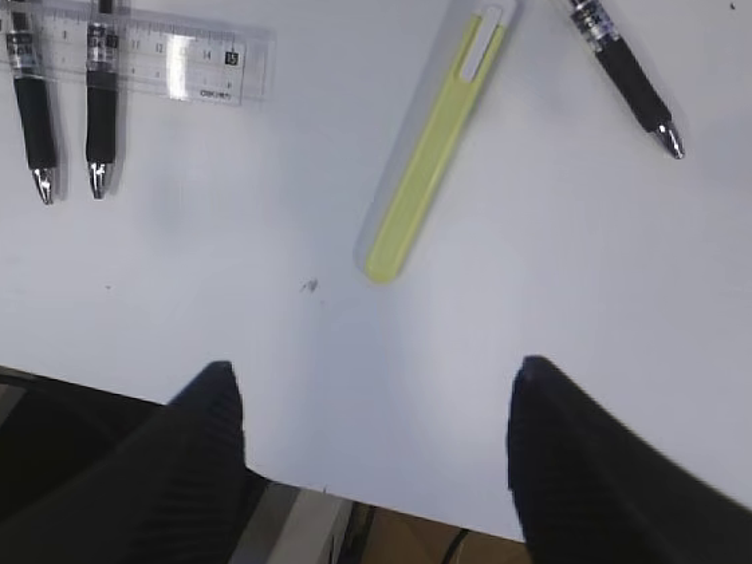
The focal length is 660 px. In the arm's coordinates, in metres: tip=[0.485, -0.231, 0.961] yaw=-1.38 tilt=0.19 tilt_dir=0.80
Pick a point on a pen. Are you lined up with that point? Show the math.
Pen: at (646, 107)
Going straight down, the gripper lands at: (405, 197)
Gap right in the image ~ 0.094 m
Gap up in the image ~ 0.038 m
Image right, in the arm's axes = (cos(yaw), sin(yaw)) = (cos(-1.38), sin(-1.38)) = (0.190, -0.982)
Image up, in the arm's axes = (-sin(yaw), cos(yaw)) = (0.982, 0.190)
Move = gap right * image right + gap up * image up = 0.094 * (0.190, -0.982) + 0.038 * (0.982, 0.190) = (0.055, -0.085) m
Target = tip + move = (0.485, -0.231) + (0.055, -0.085) = (0.540, -0.316) m
Distance to move = sqrt(0.055**2 + (-0.085)**2) = 0.101 m
Lined up (within 0.02 m)? 0.101 >= 0.02, so no
